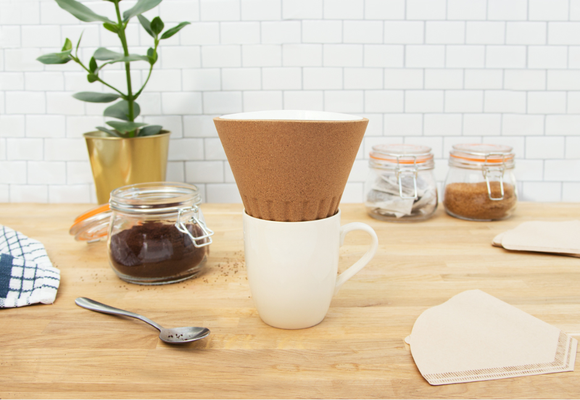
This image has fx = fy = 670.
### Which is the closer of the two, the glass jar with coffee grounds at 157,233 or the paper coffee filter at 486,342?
paper coffee filter

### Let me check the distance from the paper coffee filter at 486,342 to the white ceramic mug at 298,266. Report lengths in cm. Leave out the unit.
18.5

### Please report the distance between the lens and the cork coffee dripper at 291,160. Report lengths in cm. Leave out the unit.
57.7

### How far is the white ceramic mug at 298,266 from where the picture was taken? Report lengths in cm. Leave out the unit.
62.5

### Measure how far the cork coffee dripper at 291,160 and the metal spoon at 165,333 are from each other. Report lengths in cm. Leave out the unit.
20.7

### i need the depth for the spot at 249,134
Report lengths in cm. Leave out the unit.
57.3

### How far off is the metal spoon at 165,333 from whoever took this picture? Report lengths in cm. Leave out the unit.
63.4

